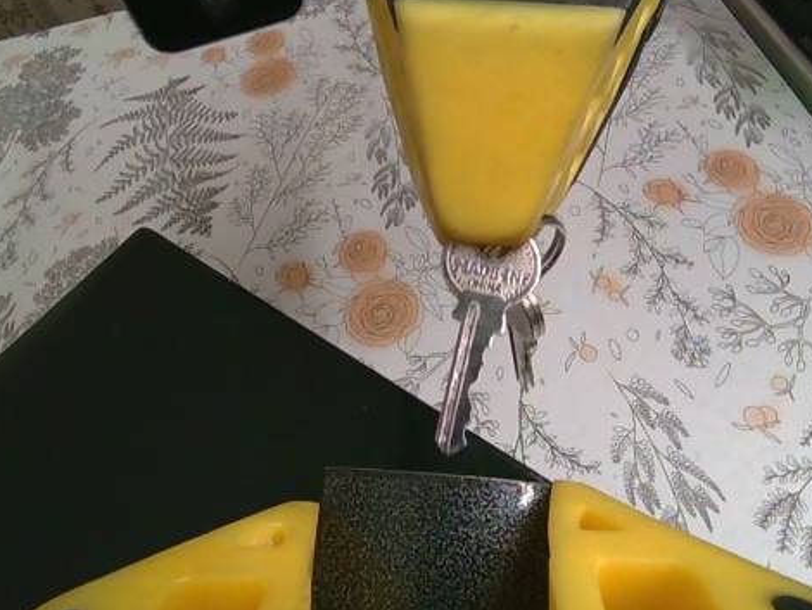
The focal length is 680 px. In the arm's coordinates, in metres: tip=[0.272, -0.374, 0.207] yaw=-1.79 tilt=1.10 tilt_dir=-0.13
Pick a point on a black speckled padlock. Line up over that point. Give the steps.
Black speckled padlock: at (436, 602)
Spot straight below the gripper: (424, 529)
Gap right in the image ≈ 0.002 m
Gap up in the image ≈ -0.011 m
Image right, in the arm's axes = (cos(yaw), sin(yaw)) = (cos(-1.79), sin(-1.79)) = (-0.217, -0.976)
Image up, in the arm's axes = (-sin(yaw), cos(yaw)) = (0.976, -0.217)
Move = gap right * image right + gap up * image up = 0.002 * (-0.217, -0.976) + (-0.011) * (0.976, -0.217) = (-0.011, 0.000) m
Goal = tip + move = (0.272, -0.374) + (-0.011, 0.000) = (0.261, -0.374) m
Distance to move = sqrt((-0.011)^2 + 0.000^2) = 0.011 m
Lined up before moving (within 0.02 m)? 0.011 < 0.02, so yes
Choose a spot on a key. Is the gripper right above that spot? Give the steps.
Key: at (462, 360)
Spot straight below the gripper: (424, 529)
Gap right in the image ≈ 0.007 m
Gap up in the image ≈ 0.025 m
Image right, in the arm's axes = (cos(yaw), sin(yaw)) = (cos(-1.79), sin(-1.79)) = (-0.217, -0.976)
Image up, in the arm's axes = (-sin(yaw), cos(yaw)) = (0.976, -0.217)
Move = gap right * image right + gap up * image up = 0.007 * (-0.217, -0.976) + 0.025 * (0.976, -0.217) = (0.023, -0.012) m
Goal = tip + move = (0.272, -0.374) + (0.023, -0.012) = (0.295, -0.386) m
Distance to move = sqrt(0.023^2 + (-0.012)^2) = 0.026 m
Lined up (within 0.02 m)? 0.026 >= 0.02, so no
